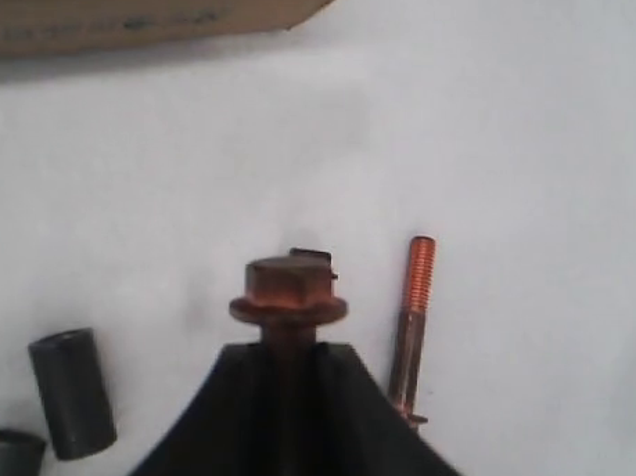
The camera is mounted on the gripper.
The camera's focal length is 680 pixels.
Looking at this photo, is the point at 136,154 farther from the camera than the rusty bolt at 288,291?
Yes
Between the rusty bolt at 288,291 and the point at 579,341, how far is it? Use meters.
0.215
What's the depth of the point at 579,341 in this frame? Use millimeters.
287
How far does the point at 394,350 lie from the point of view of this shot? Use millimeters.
245
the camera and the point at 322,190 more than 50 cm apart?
No
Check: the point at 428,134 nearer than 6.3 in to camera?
No
